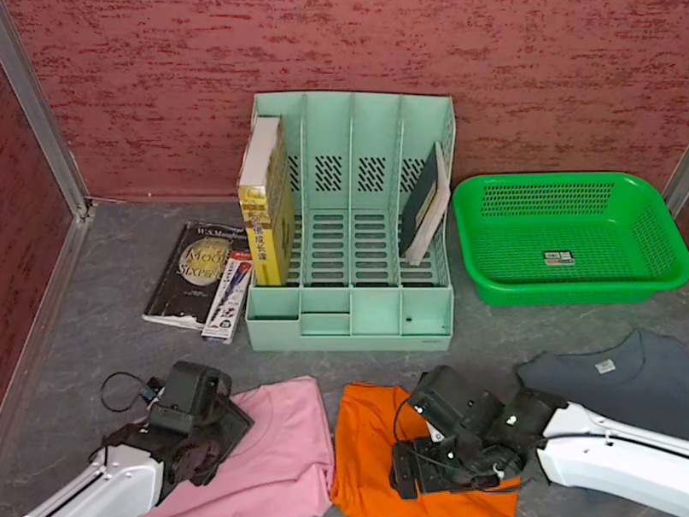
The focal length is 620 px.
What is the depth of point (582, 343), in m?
1.03
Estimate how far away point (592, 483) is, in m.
0.55
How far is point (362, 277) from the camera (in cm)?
111.5
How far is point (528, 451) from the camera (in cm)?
56.8
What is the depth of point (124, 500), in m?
0.56
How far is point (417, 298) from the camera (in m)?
1.00
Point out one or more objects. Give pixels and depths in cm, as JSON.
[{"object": "green plastic basket", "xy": [526, 240], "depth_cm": 117.1}, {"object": "white red blue booklet", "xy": [230, 294], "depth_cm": 104.8}, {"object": "thin book in organizer", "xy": [427, 210], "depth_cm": 102.9}, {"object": "black book with gold emblem", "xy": [183, 291], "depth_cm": 106.8}, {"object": "mint green file organizer", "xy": [372, 213], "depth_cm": 120.5}, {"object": "yellow book", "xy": [270, 209], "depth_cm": 91.0}]
